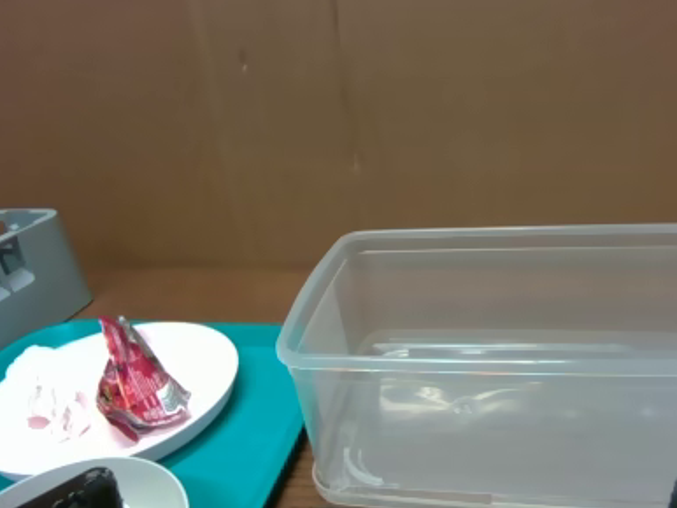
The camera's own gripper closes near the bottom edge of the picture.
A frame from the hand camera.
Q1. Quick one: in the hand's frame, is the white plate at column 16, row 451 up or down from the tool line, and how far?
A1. 18.3 cm down

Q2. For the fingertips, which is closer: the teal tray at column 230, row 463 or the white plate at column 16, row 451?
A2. the teal tray

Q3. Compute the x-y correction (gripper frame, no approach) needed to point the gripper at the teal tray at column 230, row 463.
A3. 10.6 cm left, then 18.5 cm down

